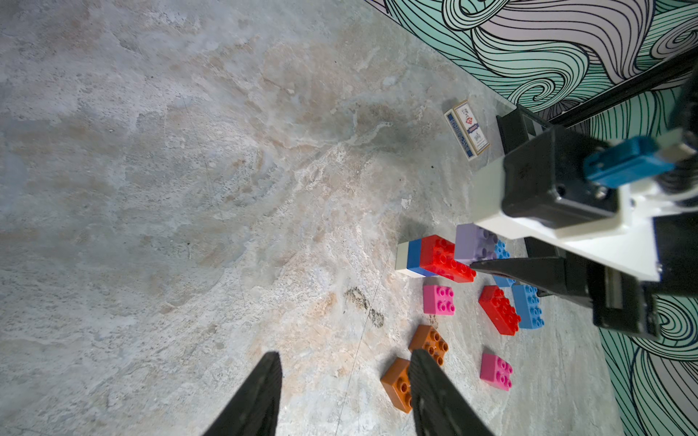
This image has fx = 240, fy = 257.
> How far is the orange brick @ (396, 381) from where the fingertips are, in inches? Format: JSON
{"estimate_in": 7.3}
